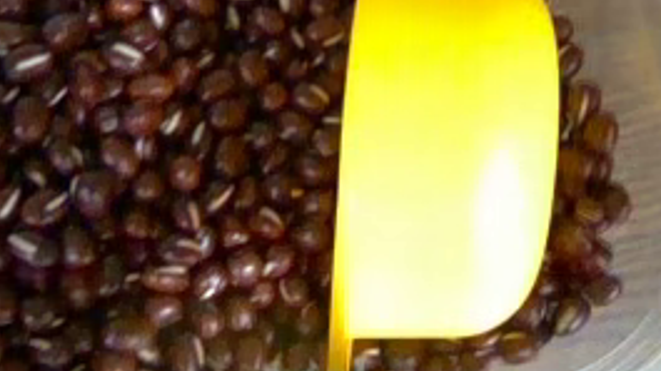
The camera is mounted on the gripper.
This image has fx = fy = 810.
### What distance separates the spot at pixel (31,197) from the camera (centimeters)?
about 13.2 centimeters

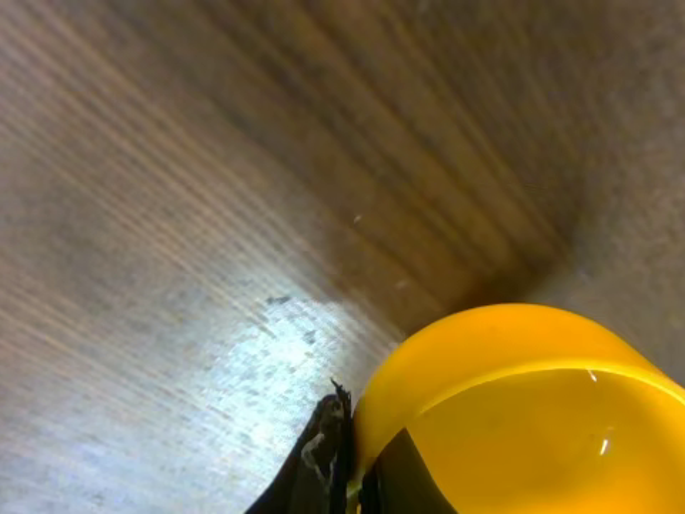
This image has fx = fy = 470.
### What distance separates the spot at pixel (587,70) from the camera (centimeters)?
about 8.2 centimeters

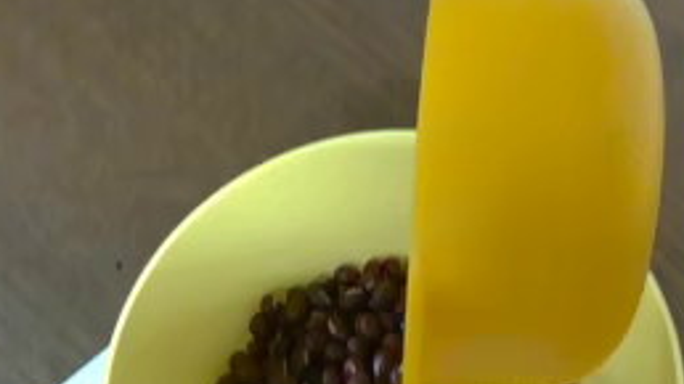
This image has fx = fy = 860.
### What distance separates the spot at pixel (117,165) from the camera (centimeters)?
about 31.9 centimeters

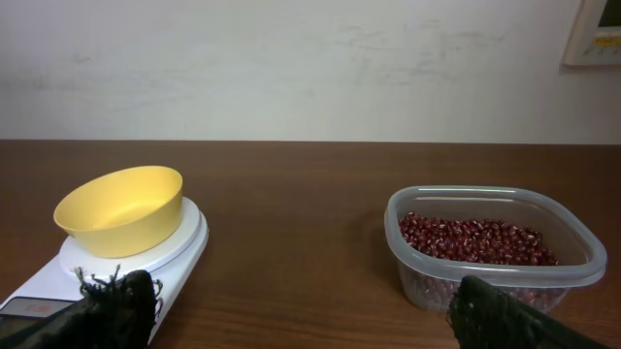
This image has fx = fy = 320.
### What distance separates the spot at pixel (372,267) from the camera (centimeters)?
about 33.4 centimeters

